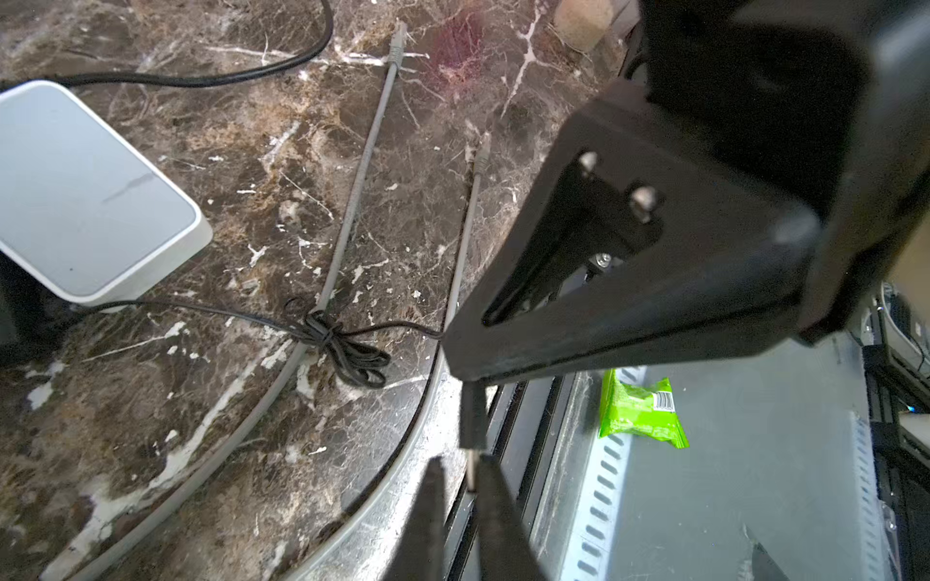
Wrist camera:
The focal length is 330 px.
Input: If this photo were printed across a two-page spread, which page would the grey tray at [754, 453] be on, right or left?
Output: right
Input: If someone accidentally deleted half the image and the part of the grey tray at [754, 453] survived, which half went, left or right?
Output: left
